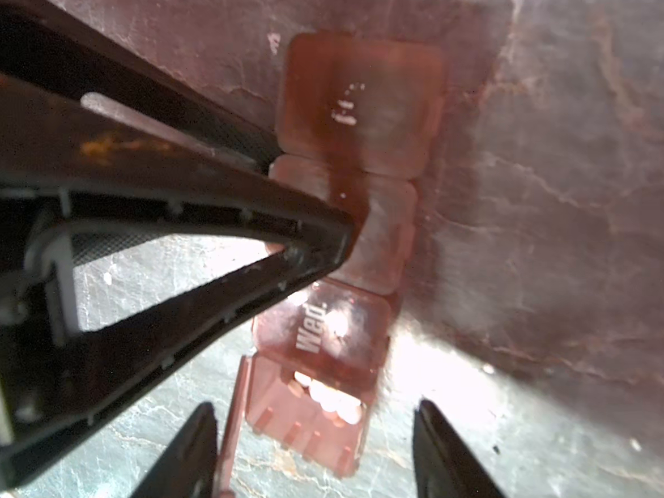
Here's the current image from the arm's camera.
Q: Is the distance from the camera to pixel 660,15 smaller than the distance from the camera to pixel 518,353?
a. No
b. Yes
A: b. Yes
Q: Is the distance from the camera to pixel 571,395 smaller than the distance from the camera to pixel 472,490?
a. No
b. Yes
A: a. No
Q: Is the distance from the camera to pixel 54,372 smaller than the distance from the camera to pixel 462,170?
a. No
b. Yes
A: b. Yes
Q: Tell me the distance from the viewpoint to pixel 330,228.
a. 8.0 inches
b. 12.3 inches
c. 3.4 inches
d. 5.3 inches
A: c. 3.4 inches
